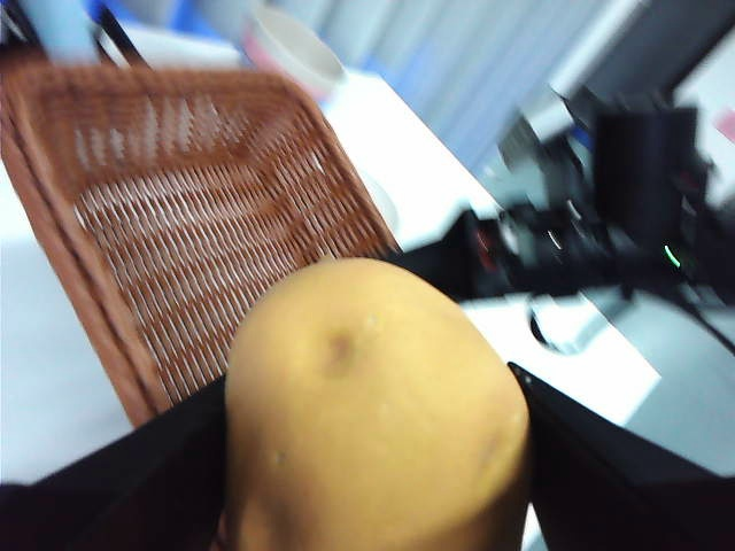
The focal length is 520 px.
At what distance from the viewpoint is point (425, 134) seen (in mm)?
1005

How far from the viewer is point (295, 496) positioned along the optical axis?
8.3 cm

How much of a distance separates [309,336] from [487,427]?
34mm

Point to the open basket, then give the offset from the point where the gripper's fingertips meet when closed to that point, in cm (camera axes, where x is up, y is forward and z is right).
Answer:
(208, 219), offset (6.7, 23.5, -11.8)

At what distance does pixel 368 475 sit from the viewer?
0.265 ft

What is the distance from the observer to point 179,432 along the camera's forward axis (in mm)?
94

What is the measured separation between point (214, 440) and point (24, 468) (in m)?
0.297

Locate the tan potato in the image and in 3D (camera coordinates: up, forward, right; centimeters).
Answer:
[373, 402], at (-2.0, 8.4, 0.0)

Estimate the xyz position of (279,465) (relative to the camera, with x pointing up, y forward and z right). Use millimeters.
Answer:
(-31, 85, -16)

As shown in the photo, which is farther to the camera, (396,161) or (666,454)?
(396,161)

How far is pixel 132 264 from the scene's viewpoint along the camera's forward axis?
13.55 inches

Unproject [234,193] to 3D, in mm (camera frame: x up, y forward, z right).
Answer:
(62, 391, -106)

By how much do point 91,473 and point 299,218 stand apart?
0.327 metres

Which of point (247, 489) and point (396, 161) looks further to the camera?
point (396, 161)

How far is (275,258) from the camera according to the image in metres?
0.380

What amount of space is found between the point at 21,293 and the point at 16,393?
3.08 inches

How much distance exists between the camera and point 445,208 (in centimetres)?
85.2

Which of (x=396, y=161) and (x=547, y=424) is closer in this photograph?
(x=547, y=424)

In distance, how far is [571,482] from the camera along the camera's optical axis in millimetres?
94
